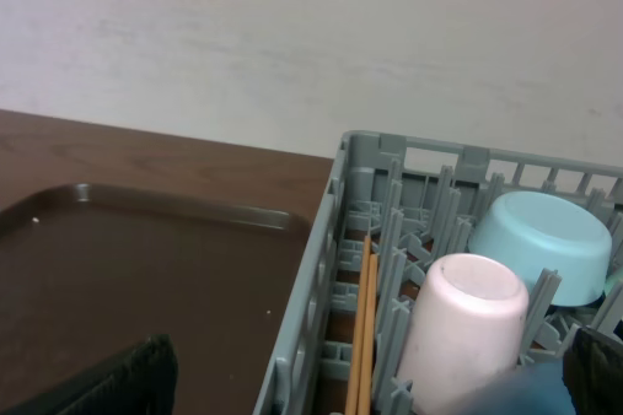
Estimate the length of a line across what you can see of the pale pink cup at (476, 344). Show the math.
Physical size ~ 6.0 cm
Edge pixels: (409, 328), (518, 354)
Size in the image = sqrt((518 - 409)**2 + (354 - 328)**2) = 112 px
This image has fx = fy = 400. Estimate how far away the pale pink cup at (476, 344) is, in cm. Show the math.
Distance from the camera = focal length * physical size / size in the image = 400 * 6.0 / 112 = 21.4 cm
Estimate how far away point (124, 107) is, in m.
0.61
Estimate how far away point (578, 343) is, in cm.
9.1
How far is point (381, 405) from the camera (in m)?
0.25
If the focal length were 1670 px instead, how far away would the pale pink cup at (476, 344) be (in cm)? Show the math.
Distance from the camera = focal length * physical size / size in the image = 1670 * 6.0 / 112 = 89.5 cm
